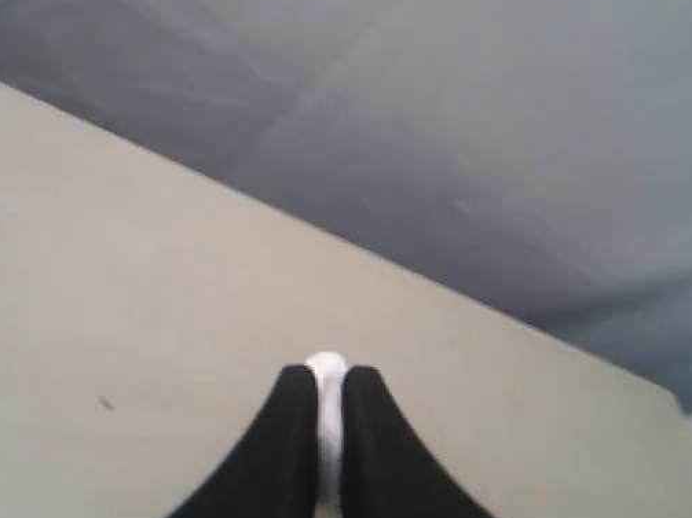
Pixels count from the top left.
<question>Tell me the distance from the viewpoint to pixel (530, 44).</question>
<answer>55.2 cm</answer>
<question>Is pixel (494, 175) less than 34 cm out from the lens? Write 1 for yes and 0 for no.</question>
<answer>0</answer>
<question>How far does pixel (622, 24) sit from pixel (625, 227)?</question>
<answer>27.3 cm</answer>
